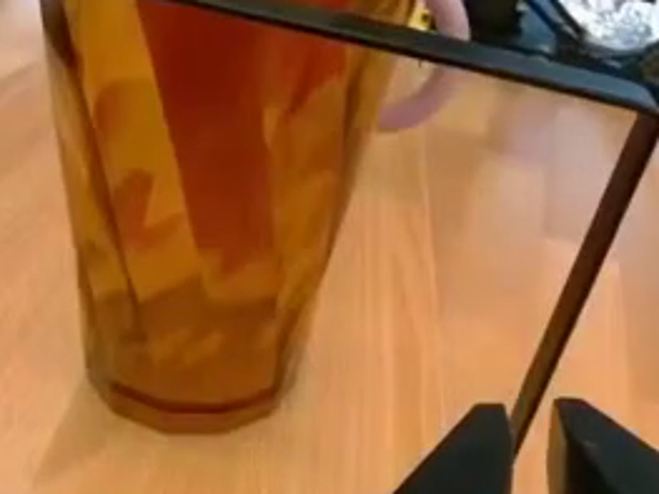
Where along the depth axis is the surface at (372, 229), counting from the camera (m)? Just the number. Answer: 0.348
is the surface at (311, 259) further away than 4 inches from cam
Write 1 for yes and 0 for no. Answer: 1
